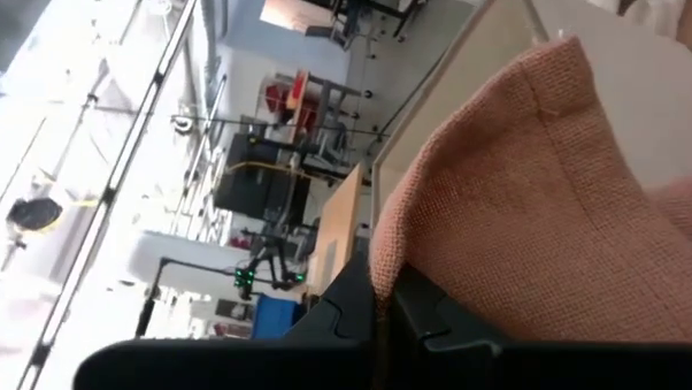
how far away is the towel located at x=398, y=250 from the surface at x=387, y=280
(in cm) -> Just about 1.0 centimetres.
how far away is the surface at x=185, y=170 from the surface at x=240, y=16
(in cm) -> Just about 177.5 centimetres.
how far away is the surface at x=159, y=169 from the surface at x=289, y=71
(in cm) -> Just about 173.8 centimetres.
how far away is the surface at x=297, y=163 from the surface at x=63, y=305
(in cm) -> Just about 225.7 centimetres.
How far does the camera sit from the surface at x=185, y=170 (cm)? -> It's 398.6 centimetres away.
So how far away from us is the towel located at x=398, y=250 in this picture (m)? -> About 0.091 metres.
